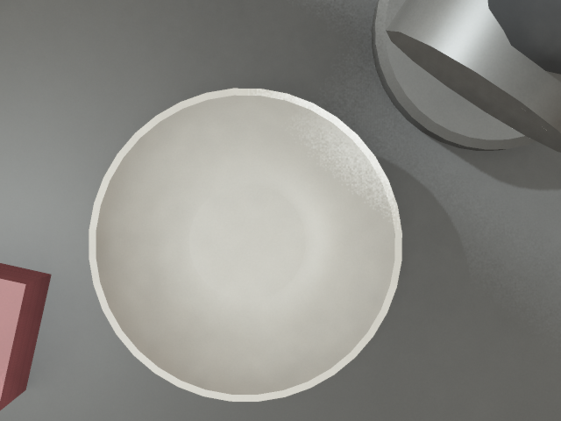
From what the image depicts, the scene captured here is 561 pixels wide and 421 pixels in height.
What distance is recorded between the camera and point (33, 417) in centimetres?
68.0

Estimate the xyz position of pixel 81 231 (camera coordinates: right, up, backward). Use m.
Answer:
(-0.090, -0.009, -0.679)

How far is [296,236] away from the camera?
0.675 metres

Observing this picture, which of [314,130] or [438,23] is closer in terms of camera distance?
[438,23]

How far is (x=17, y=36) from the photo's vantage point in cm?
67.7

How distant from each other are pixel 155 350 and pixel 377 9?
176 mm

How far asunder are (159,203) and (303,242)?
6.7 cm

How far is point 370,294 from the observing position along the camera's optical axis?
2.143 ft

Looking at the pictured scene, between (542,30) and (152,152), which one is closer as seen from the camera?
(542,30)

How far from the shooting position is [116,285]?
65.1cm

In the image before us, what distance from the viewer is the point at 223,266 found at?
675 mm

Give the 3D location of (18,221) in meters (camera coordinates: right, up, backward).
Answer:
(-0.119, -0.005, -0.679)

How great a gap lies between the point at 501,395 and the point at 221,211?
152mm

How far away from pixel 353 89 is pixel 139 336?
14.7 centimetres

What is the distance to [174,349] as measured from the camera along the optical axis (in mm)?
657

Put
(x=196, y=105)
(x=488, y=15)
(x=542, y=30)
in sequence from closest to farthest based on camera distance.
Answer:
(x=542, y=30), (x=488, y=15), (x=196, y=105)

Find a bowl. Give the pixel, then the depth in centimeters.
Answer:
(245,245), 67.5 centimeters

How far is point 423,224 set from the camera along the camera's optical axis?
0.679m
